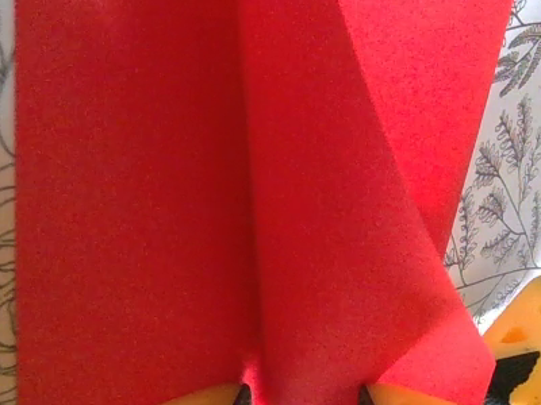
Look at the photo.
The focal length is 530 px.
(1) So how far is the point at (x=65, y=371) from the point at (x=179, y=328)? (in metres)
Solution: 0.016 metres or so.
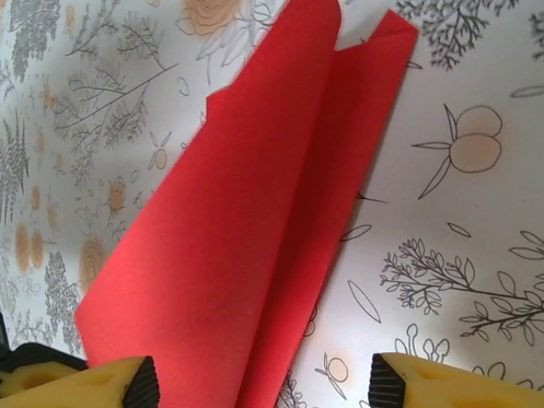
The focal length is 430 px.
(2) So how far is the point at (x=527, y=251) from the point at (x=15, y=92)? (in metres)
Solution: 0.399 metres or so.
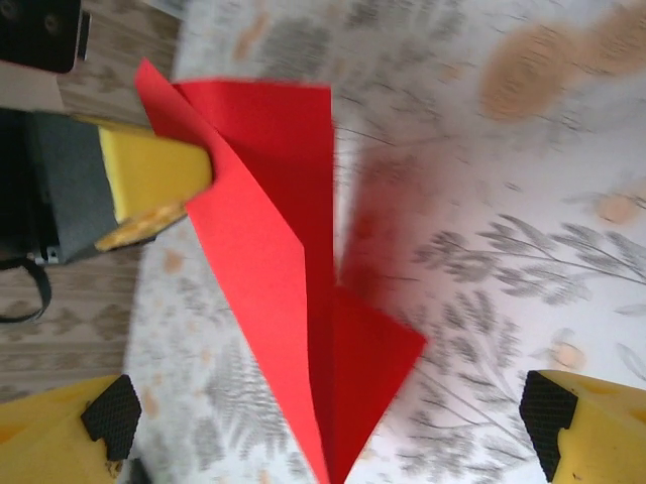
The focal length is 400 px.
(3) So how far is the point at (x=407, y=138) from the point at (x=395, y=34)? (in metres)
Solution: 0.077 metres or so.
